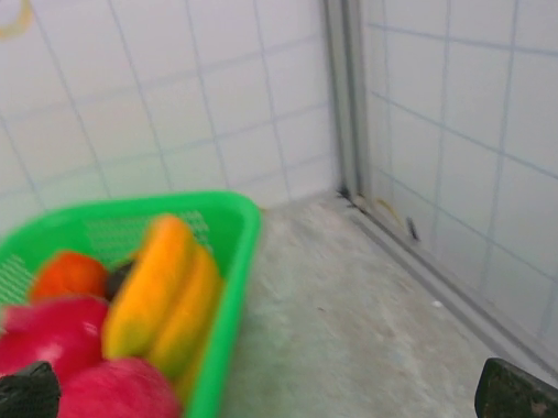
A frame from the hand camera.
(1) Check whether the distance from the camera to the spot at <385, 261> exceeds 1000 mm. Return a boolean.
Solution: False
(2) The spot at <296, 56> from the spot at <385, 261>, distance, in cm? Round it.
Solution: It's about 26 cm.
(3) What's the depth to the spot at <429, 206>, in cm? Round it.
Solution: The camera is 48 cm from the spot at <429, 206>.
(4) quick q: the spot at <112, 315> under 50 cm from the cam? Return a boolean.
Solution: True
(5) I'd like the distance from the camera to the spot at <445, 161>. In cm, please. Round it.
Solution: I'd estimate 43 cm.
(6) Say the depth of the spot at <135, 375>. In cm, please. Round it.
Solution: 22 cm from the camera.
